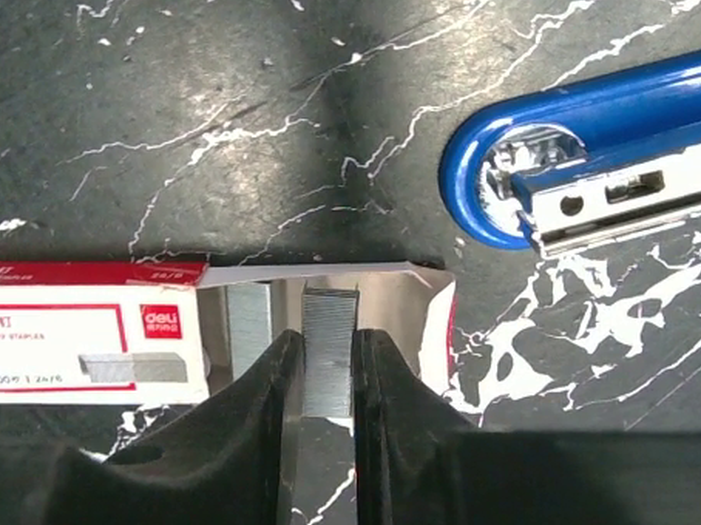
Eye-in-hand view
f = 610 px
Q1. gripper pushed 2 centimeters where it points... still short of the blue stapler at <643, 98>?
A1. yes

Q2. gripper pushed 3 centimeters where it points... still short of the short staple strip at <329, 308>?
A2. no

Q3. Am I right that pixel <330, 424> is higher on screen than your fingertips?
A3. No.

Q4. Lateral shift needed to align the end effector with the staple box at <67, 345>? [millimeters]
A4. Best guess: 70 millimeters left.

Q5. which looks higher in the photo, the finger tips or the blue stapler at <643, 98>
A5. The blue stapler at <643, 98> is higher in the photo.

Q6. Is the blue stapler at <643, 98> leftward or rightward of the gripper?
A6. Right!

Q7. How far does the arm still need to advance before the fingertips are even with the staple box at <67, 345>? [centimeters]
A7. Approx. 0.5 centimeters.

